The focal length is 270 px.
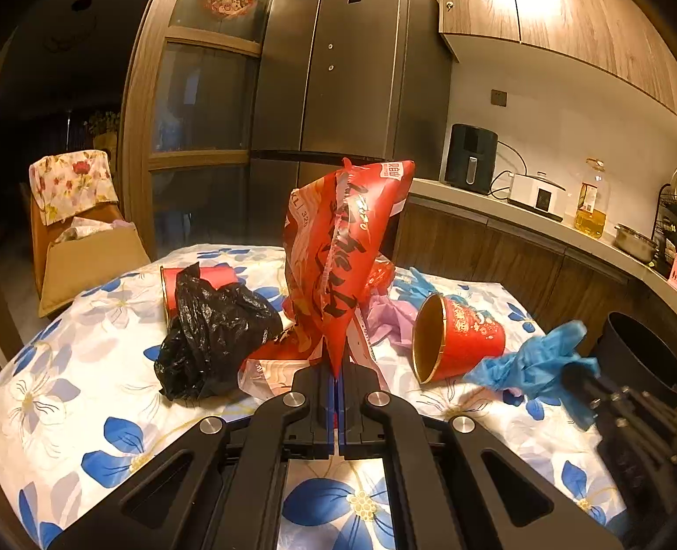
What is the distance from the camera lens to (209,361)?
0.503 feet

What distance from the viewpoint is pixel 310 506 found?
0.121 meters

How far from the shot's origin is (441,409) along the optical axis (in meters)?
0.206

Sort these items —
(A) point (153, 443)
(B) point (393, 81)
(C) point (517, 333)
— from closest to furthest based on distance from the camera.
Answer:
(A) point (153, 443) → (C) point (517, 333) → (B) point (393, 81)

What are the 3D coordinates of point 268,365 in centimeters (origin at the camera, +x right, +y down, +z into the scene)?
(-3.3, 4.2, 11.9)

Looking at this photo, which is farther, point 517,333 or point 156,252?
point 156,252

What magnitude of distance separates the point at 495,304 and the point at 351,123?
721mm

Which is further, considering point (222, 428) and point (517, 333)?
point (517, 333)

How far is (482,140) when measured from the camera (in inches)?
37.75

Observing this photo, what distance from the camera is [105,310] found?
0.761ft

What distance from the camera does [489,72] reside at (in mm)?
950

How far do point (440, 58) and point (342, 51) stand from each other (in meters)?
0.533

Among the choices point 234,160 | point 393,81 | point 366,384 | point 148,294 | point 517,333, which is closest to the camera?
point 366,384

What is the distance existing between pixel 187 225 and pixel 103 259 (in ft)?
1.845

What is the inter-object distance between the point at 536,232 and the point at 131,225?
138.3 centimetres

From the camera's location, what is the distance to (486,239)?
79.3 cm

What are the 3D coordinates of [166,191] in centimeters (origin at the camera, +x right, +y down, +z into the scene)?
(-73.3, -36.1, 95.1)

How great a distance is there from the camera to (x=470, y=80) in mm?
1030

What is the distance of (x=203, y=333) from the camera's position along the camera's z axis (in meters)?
0.158

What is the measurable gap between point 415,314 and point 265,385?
0.202m

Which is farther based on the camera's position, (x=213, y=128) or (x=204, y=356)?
(x=213, y=128)

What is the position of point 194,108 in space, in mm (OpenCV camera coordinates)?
(-634, -745, 911)

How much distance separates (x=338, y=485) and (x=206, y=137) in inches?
52.38
